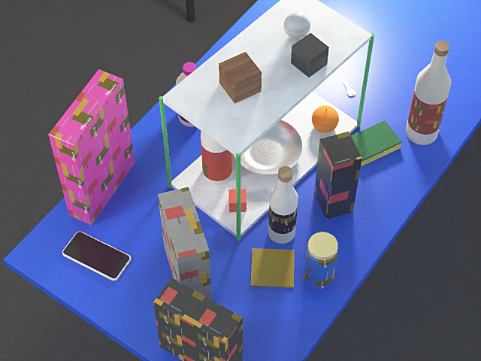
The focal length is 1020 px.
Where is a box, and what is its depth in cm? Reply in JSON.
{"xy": [197, 326], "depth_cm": 190.9}
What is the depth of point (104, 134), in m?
2.146
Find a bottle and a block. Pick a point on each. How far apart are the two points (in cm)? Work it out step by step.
Bottle: at (429, 98), depth ≈ 225.9 cm
Block: at (310, 55), depth ≈ 206.4 cm
Gap across the image ≈ 28.7 cm
Depth gap = 225.9 - 206.4 = 19.5 cm
Total distance = sqrt(gap across the image^2 + depth gap^2) = sqrt(28.7^2 + 19.5^2) = 34.7 cm
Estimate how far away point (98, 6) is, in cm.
360.3
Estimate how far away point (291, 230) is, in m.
2.210
